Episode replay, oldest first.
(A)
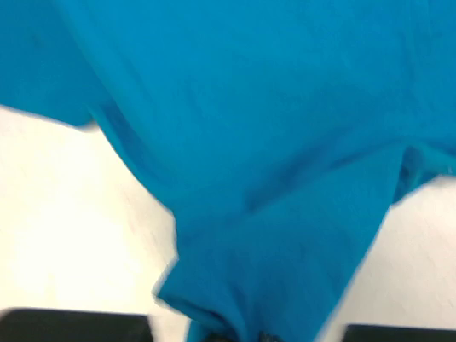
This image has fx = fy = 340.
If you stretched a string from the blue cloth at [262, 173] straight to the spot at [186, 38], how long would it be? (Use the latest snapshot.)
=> about 10.5 centimetres
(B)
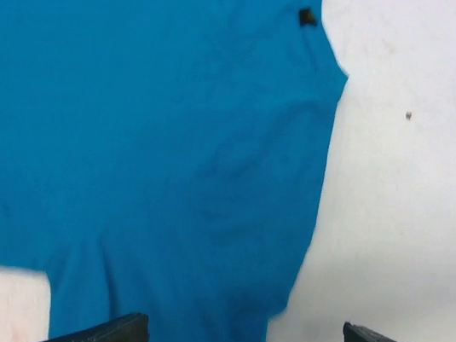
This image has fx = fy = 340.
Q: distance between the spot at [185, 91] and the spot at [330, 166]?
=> about 12.9 centimetres
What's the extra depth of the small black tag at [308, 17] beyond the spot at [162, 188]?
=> about 4.8 centimetres
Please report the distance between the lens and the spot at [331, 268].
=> about 24.9 centimetres
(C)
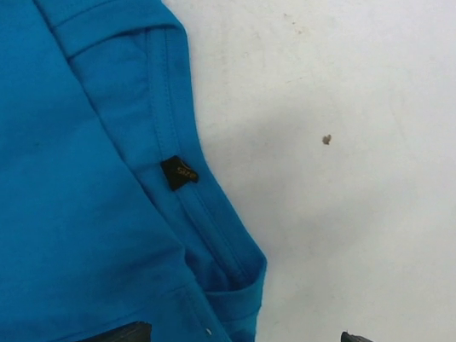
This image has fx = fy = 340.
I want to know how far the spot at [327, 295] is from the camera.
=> about 22.4 centimetres
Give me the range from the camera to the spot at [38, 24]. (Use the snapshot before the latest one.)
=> about 25.7 centimetres
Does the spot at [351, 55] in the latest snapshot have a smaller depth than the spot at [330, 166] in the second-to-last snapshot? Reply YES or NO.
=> YES
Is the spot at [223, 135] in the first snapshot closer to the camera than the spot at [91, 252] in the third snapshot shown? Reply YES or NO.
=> NO
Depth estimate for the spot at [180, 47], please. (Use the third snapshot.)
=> about 16.9 centimetres
